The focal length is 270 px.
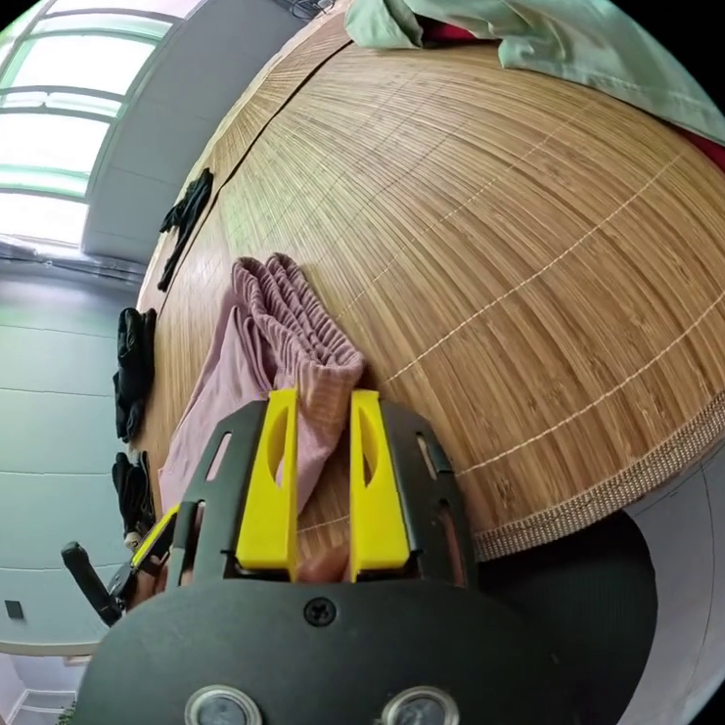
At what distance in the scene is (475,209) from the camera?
0.19m

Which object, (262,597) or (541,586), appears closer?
(262,597)

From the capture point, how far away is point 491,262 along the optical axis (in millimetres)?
174

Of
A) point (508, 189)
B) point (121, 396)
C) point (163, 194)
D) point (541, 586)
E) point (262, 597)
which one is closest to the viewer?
point (262, 597)

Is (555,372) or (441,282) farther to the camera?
(441,282)

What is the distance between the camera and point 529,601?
11.1cm

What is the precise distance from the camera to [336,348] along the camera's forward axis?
236 mm

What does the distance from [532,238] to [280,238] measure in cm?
32.4

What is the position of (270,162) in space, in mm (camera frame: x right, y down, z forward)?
(-171, -418, 468)

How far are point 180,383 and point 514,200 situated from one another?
2.299 feet

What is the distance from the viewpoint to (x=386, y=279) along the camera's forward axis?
0.23 meters

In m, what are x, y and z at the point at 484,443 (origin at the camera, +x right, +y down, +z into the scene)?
(0.075, 0.046, 0.152)

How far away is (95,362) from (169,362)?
6.643ft

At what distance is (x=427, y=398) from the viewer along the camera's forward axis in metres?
0.18

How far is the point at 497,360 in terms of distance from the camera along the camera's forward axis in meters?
0.16

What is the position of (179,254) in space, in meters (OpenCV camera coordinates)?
(-0.646, -0.419, 0.826)

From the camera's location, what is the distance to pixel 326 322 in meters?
0.26

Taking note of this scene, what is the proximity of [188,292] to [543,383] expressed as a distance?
799 mm

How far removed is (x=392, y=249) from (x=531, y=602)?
28.1cm

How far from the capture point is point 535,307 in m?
0.15

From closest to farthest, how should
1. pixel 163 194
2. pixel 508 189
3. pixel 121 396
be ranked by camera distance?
1. pixel 508 189
2. pixel 121 396
3. pixel 163 194

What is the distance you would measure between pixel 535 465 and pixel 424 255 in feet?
0.54
